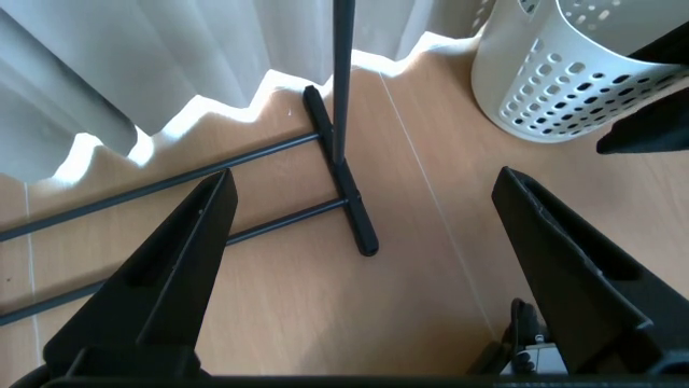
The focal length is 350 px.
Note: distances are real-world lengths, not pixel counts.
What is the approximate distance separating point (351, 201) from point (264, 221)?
0.606ft

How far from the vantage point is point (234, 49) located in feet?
2.076

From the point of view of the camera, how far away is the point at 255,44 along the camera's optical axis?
2.238ft

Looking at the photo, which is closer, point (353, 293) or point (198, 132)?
point (353, 293)

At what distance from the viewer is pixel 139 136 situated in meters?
0.776

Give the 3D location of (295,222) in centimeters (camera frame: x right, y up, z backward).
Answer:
(-9.4, -6.2, -72.4)

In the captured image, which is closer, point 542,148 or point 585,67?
point 585,67

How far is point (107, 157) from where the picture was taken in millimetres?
763

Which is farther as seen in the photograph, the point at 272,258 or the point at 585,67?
the point at 272,258

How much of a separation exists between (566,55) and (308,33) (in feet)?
1.389

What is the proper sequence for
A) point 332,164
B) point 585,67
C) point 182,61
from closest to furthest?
1. point 585,67
2. point 182,61
3. point 332,164

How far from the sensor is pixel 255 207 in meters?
0.738

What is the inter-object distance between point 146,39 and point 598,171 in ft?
3.098

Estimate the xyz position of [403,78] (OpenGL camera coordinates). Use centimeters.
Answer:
(14.8, 27.4, -85.0)

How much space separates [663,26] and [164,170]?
3.475 feet

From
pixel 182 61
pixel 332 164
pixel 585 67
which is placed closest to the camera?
pixel 585 67

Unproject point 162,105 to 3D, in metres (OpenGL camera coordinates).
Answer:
(-0.359, 0.174, -0.706)

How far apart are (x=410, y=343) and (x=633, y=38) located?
0.797 meters

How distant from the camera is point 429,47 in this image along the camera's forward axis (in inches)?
34.15

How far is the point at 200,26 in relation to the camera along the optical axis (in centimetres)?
53.3

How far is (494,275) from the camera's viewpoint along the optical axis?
27.97 inches

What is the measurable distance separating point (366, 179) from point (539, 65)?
14.85 inches

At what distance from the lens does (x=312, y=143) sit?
0.786 metres
